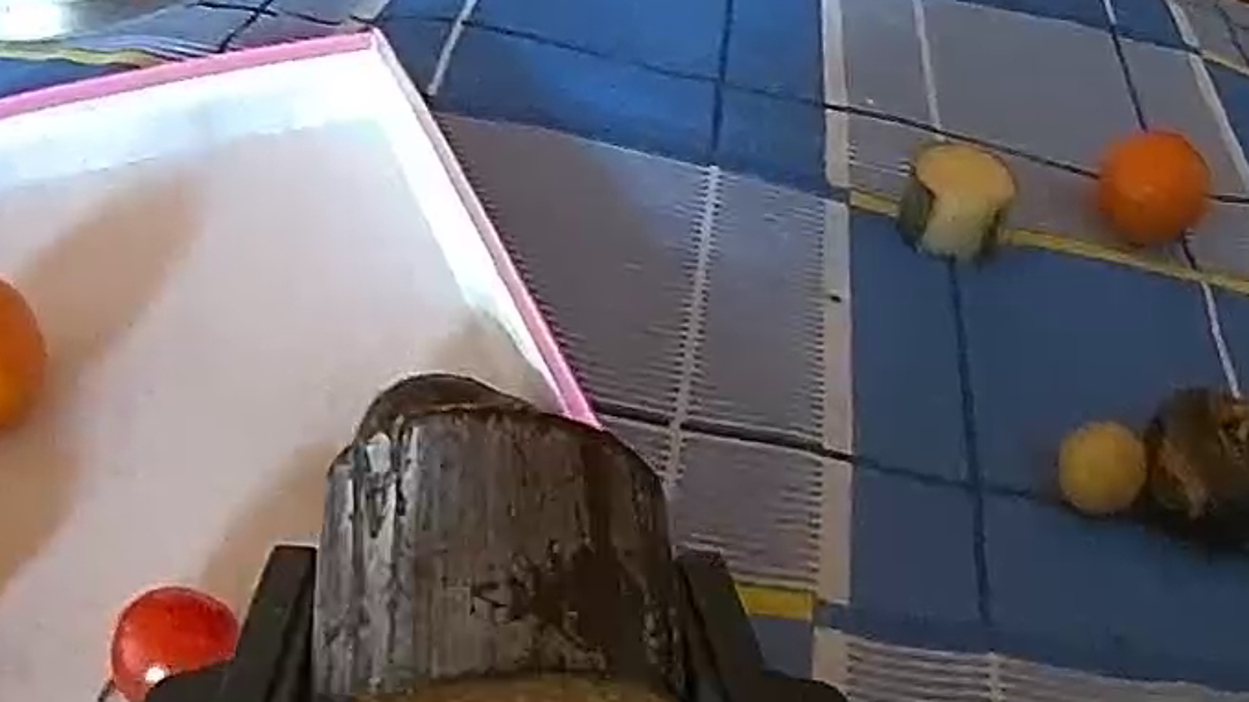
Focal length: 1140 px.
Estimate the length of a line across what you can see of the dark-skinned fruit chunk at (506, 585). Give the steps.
Real size ~ 3.4 cm
Endpoints: (314, 585), (682, 585)
Apparent size = 682 - 314 = 368 px
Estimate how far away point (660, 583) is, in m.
0.099
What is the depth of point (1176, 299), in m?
0.314
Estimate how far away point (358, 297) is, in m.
0.288
